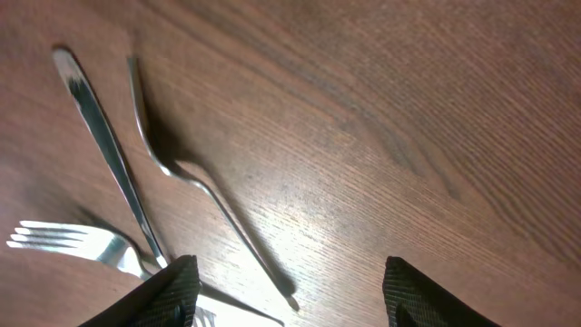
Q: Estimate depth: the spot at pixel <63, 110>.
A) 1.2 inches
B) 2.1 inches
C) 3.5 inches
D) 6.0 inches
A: D
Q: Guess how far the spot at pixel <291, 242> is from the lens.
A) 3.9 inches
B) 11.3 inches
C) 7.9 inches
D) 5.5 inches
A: C
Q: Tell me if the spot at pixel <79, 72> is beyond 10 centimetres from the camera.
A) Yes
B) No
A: A
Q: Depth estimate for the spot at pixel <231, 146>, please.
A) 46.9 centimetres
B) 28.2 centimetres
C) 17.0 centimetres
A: C
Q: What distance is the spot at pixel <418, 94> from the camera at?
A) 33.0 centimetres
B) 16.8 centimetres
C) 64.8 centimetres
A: B
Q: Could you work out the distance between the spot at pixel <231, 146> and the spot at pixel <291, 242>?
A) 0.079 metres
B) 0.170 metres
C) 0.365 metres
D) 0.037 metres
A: A
